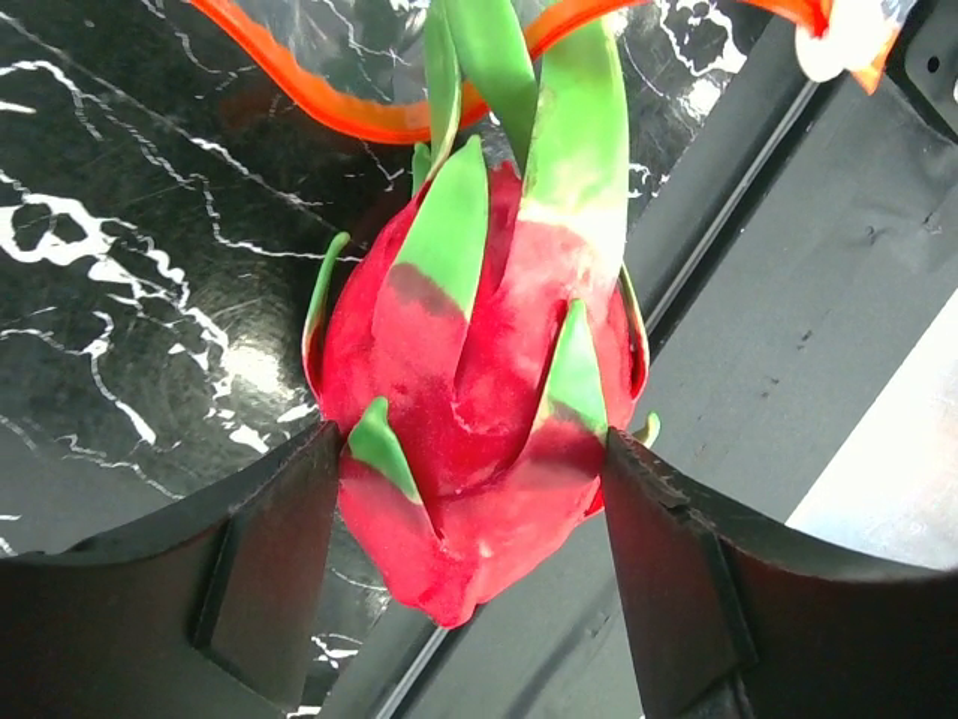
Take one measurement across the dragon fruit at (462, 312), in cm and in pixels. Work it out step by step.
Physical span ≈ 10.0 cm
Edge pixels: (304, 327), (635, 297)
Span in pixels = sqrt((635 - 304)^2 + (327 - 297)^2) = 332 px
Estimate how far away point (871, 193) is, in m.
0.25
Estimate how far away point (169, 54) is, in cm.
18.3
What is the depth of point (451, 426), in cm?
13.4
